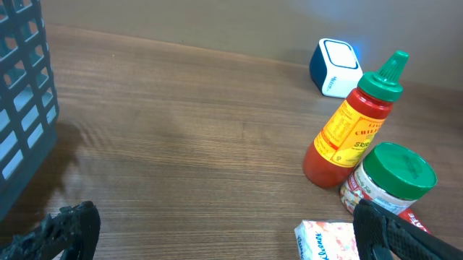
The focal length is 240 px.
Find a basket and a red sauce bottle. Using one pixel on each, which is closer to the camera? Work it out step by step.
Basket: pixel (30, 109), depth ≈ 21.5 cm
Red sauce bottle: pixel (340, 144), depth ≈ 27.2 cm
Comparison: 21.5 < 27.2
Closer to the camera: basket
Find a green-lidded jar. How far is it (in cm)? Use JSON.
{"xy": [391, 179], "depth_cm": 24.1}
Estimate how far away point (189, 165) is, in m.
0.30
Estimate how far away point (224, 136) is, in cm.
36.0
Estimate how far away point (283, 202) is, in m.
0.29
